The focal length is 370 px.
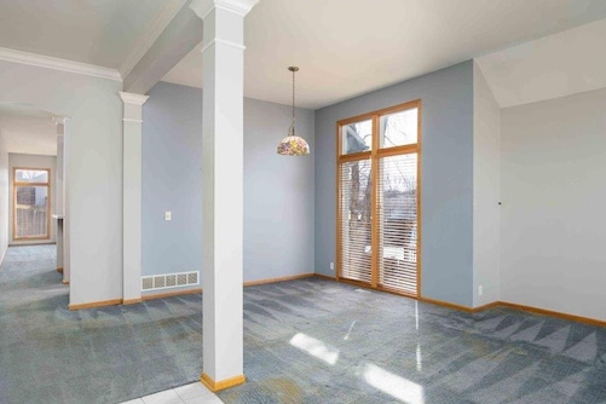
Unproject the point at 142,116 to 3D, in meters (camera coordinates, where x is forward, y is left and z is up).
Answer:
(5.36, 2.29, 1.21)

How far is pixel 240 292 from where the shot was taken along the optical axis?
111 inches

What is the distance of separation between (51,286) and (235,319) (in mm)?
4979

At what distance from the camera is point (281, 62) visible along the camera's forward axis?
4793mm

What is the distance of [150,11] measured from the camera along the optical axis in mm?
3480

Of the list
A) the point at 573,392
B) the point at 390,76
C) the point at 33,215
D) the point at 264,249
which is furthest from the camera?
the point at 33,215

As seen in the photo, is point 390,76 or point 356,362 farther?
point 390,76

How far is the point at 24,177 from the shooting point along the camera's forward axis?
12587mm

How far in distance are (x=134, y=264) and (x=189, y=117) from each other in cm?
232

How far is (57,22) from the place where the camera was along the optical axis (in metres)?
3.71

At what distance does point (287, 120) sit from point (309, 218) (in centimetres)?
187

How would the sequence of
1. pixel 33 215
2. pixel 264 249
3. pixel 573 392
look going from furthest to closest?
pixel 33 215 → pixel 264 249 → pixel 573 392

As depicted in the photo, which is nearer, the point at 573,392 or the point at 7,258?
the point at 573,392

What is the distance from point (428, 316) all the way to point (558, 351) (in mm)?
1380

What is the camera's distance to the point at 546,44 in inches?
164

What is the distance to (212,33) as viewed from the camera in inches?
108

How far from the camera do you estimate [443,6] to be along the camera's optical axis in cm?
342

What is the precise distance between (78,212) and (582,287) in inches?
248

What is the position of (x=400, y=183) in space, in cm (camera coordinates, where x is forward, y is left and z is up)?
(571, -150, 29)

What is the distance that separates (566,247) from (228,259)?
13.8 feet

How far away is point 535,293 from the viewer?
15.8ft

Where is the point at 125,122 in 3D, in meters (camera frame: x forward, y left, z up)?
(5.15, 2.42, 1.08)

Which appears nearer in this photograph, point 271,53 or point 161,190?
point 271,53
